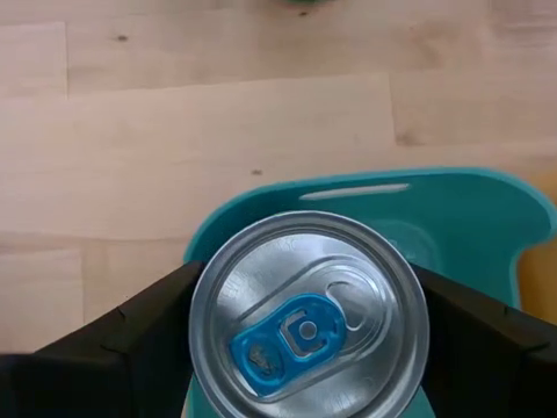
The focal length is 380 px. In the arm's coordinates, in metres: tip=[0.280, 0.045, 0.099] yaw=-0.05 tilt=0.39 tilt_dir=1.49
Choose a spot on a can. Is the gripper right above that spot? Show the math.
Can: pixel (308, 315)
Where the gripper would land: (295, 277)
Offset right in the image ≈ 0.000 m
Offset up in the image ≈ -0.004 m
Image right, in the arm's axes = (cos(yaw), sin(yaw)) = (cos(-0.05), sin(-0.05)) = (0.999, -0.050)
Image up, in the arm's axes = (-sin(yaw), cos(yaw)) = (0.050, 0.999)
Move = offset right × image right + offset up × image up = 0.000 × (0.999, -0.050) + (-0.004) × (0.050, 0.999) = (0.000, -0.004) m
New position = tip + move = (0.280, 0.045) + (0.000, -0.004) = (0.280, 0.041) m
Length of the move = √(0.000² + (-0.004)²) = 0.004 m
Lined up (within 0.02 m)? 0.004 < 0.02, so yes
